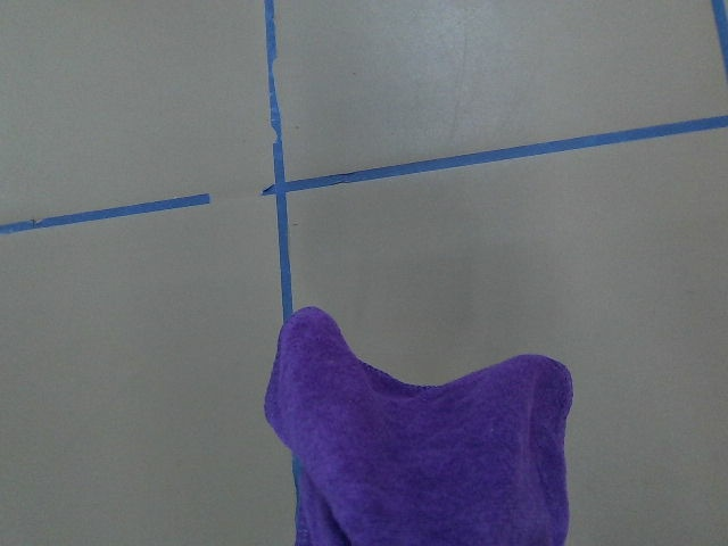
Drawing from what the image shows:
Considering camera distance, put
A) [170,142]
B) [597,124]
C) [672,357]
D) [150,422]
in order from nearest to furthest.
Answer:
[672,357], [597,124], [150,422], [170,142]

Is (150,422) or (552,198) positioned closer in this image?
(552,198)

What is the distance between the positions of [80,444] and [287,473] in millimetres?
208

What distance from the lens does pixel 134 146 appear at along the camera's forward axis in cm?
53.1

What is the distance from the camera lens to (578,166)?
17.89 inches

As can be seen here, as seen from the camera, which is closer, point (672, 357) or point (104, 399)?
point (672, 357)

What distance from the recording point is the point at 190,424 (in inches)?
19.09

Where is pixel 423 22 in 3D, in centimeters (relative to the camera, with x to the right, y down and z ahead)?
(5.5, -23.4, 49.5)

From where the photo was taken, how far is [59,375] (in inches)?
20.28

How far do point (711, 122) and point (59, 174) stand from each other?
2.021 feet

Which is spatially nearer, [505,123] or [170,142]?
[505,123]

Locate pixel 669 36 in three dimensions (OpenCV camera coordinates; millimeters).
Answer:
(264, -204, 455)

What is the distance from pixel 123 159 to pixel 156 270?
0.121 metres

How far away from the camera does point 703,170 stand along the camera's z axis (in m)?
0.437

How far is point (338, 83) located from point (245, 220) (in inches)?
6.21

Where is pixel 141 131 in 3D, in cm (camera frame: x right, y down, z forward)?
(-22.6, -14.2, 53.2)

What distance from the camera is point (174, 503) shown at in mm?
479

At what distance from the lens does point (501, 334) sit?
44.8 cm

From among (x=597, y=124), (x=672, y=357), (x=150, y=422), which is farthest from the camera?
(x=150, y=422)

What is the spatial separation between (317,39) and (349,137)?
0.348 feet

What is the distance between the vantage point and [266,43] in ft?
1.705

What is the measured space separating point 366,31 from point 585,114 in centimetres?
21.6

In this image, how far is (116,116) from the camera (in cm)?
53.9
